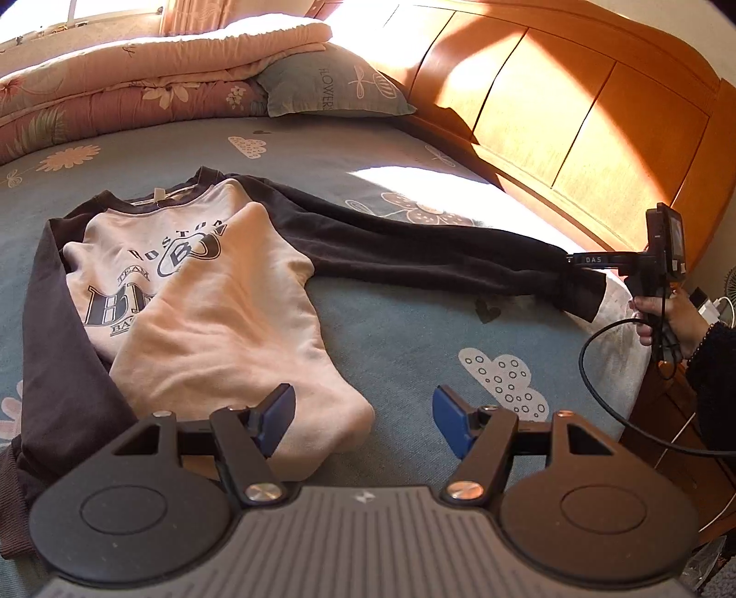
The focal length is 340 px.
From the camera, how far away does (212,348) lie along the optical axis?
192mm

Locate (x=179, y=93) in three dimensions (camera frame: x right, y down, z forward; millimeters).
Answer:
(-449, -527, 615)

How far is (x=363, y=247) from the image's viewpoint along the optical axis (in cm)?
39.7

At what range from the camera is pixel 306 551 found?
45mm

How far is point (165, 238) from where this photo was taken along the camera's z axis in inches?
12.73

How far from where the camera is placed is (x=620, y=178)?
0.534m

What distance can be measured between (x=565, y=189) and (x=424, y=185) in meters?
0.336

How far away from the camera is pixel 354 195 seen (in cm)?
51.7

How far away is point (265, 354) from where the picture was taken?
0.737 feet

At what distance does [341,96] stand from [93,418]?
86.8 centimetres

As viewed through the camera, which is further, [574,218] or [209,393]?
[574,218]

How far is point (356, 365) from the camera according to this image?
0.284 meters

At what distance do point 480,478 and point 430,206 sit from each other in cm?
55.1

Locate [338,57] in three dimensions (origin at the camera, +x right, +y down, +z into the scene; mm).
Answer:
(-72, -697, 751)

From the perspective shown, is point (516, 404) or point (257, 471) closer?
point (257, 471)

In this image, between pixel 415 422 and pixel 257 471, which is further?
pixel 415 422

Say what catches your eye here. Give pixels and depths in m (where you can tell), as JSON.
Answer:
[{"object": "blue bedspread", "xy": [405, 331], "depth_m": 0.326}, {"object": "folded pink quilt", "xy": [138, 92], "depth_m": 0.554}, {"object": "black cable", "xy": [603, 404]}, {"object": "wooden headboard", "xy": [575, 106], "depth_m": 0.561}, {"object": "blue pillow", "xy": [331, 88], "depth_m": 0.725}, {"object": "cream sweatshirt", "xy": [216, 322], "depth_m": 0.226}]

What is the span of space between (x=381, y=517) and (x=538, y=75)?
918 mm
